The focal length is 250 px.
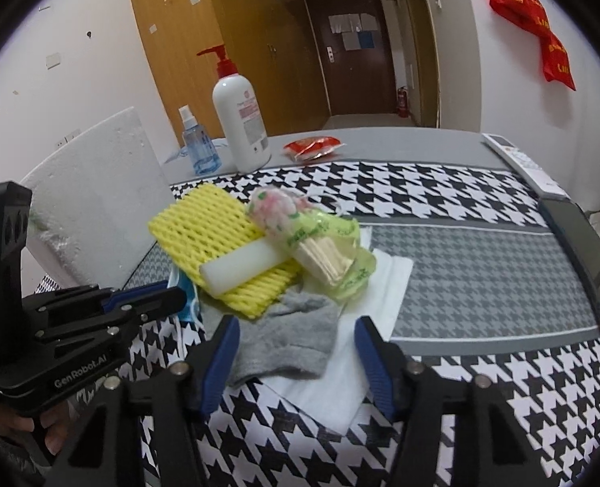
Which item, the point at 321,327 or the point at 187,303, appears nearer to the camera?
the point at 321,327

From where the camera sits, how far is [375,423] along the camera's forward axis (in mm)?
92

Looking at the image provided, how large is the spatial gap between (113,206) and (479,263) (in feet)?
1.107

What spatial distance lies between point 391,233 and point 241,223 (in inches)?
4.66

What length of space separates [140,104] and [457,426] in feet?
5.772

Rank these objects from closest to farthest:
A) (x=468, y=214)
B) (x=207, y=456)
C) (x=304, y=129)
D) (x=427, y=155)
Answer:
(x=207, y=456)
(x=468, y=214)
(x=427, y=155)
(x=304, y=129)

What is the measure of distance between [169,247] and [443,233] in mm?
211

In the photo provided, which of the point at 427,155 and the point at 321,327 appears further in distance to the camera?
the point at 427,155

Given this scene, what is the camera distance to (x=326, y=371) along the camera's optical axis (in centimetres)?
11.7

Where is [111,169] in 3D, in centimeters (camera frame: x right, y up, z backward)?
(-19.6, 8.1, -19.2)

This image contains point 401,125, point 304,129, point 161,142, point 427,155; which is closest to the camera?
point 427,155

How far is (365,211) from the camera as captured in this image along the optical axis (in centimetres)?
21.9

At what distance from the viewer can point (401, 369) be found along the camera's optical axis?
74 millimetres

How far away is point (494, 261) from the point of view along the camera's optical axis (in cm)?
14.4

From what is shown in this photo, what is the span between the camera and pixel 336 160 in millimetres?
312

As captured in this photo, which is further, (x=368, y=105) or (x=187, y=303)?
(x=368, y=105)

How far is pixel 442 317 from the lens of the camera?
12.7 centimetres

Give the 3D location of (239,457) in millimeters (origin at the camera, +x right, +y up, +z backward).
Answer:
(-31, -110, -88)

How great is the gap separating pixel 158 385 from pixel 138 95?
1.705 meters

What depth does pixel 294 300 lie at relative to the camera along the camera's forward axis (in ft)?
0.454

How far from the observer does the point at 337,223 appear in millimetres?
142

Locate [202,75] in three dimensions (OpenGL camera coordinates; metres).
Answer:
(-0.571, 1.009, -1.120)

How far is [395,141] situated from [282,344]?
1.122 feet
